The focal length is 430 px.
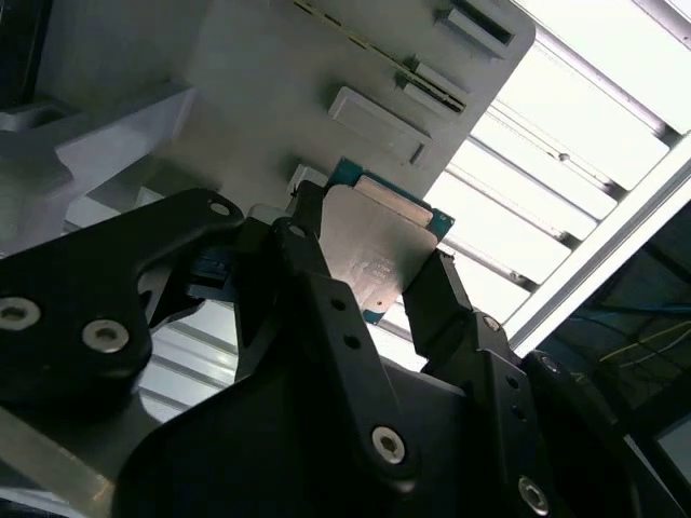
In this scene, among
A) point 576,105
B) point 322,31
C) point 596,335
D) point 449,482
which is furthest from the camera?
point 596,335

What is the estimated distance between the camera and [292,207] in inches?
5.23

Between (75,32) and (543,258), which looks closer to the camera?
(75,32)

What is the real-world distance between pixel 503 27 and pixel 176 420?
0.675 ft

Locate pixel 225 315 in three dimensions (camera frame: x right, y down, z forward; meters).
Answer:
(-0.085, 0.042, 0.307)

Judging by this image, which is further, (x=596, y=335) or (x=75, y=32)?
(x=596, y=335)

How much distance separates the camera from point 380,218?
13.8 centimetres

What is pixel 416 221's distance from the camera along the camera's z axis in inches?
5.57

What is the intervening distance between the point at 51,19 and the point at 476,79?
21.8 cm

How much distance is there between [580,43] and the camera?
22.1 centimetres

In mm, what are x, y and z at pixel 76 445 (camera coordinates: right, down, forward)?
(-34, 24, 54)

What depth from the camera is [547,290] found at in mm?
294

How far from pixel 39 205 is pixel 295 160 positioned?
5.82 inches

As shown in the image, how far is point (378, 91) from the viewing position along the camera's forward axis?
226mm

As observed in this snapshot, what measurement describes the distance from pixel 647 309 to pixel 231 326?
1.365 metres

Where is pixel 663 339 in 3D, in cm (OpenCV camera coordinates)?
(100.2, 25.9, 132.5)

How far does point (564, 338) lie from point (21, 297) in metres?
1.467

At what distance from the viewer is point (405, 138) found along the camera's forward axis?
0.746 ft

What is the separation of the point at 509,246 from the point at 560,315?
0.072m

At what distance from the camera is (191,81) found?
0.225m

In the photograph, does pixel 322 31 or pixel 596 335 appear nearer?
pixel 322 31

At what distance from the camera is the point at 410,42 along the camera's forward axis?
8.46 inches

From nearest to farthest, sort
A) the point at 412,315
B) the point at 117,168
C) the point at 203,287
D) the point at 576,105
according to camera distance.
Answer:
the point at 203,287, the point at 412,315, the point at 117,168, the point at 576,105
